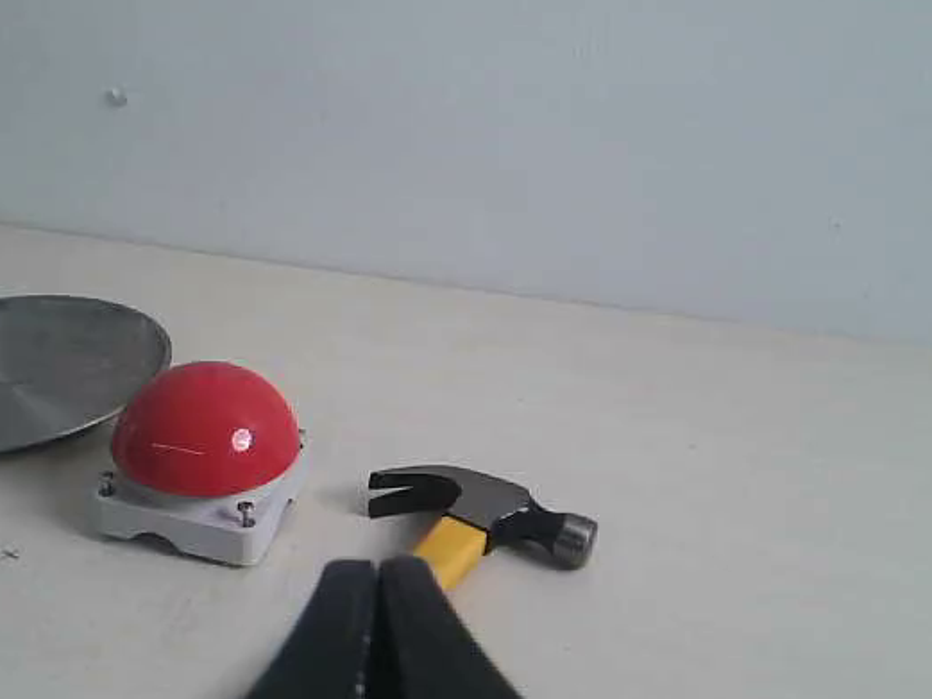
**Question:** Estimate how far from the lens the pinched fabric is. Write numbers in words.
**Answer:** Not in frame

**Question:** Locate a red button with one point.
**Answer:** <204, 431>

